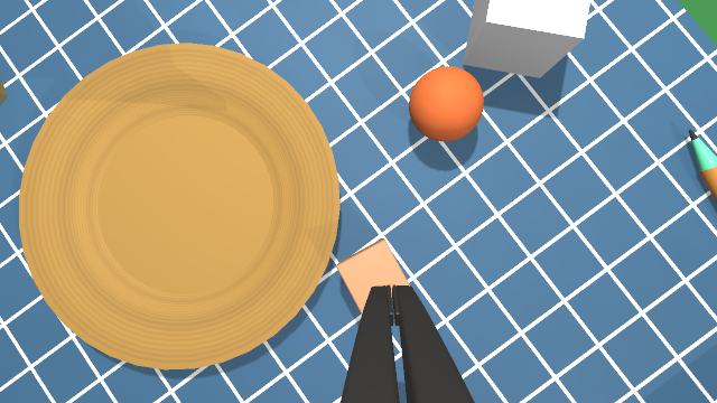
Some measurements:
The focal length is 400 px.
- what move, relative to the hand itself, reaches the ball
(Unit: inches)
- 1.4 inches to the right, 1.8 inches up and 3.8 inches forward, gripper frame.
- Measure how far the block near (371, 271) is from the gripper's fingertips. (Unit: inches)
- That's about 2.7 inches.
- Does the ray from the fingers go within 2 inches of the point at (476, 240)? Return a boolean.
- false
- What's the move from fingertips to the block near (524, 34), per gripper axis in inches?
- It needs 2.9 inches to the right, 3.1 inches up and 4.2 inches forward.
